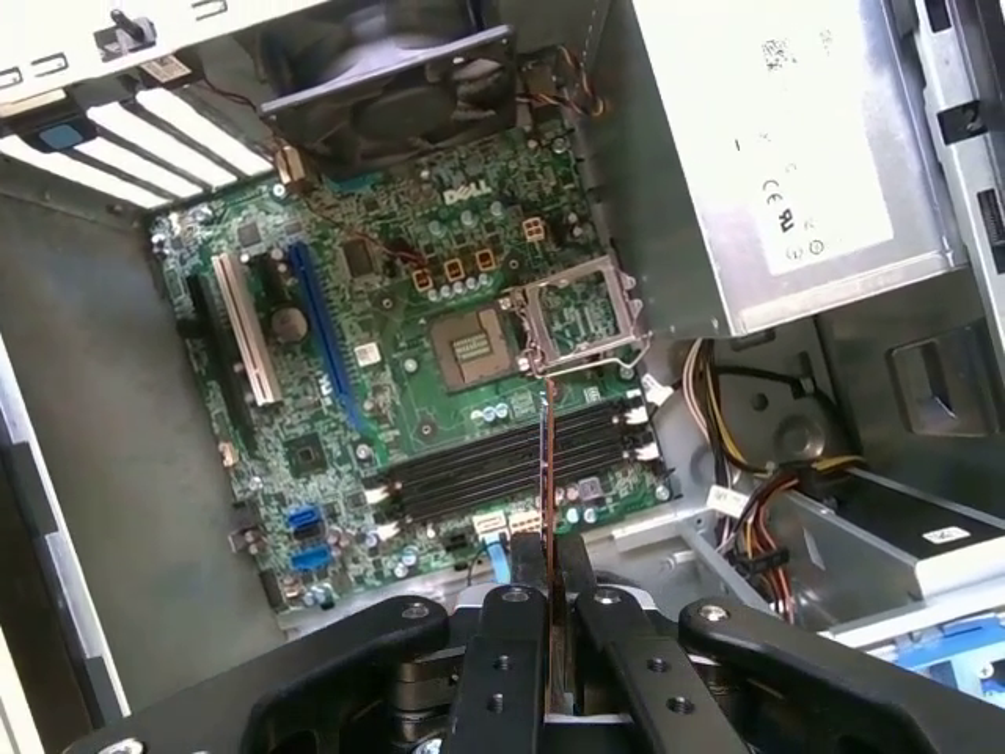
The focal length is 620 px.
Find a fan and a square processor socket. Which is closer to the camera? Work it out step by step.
Fan: at (382, 82), depth ~ 21.5 cm
Square processor socket: at (473, 349), depth ~ 35.0 cm
Depths: 21.5 < 35.0
Closer: fan
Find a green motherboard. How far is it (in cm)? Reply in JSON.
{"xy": [374, 278], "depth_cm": 35.0}
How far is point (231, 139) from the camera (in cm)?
29.3
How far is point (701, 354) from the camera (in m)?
0.339
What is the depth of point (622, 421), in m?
0.342
